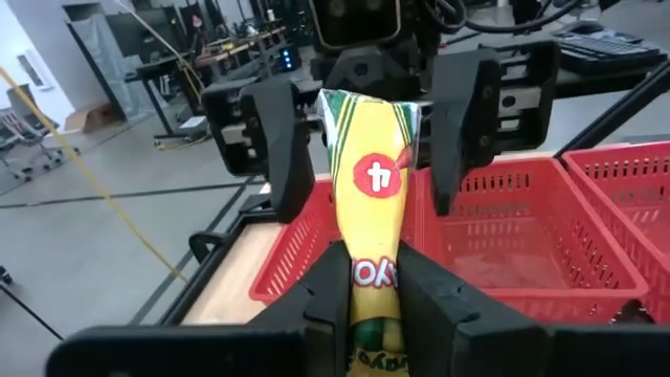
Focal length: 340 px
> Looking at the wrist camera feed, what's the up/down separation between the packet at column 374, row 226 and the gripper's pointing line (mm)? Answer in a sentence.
On the wrist cam picture, the packet at column 374, row 226 is away from where the fingers aim, vertically, by 15 millimeters up.
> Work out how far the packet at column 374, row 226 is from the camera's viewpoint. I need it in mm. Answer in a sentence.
The z-distance from the camera to the packet at column 374, row 226 is 93 millimeters.
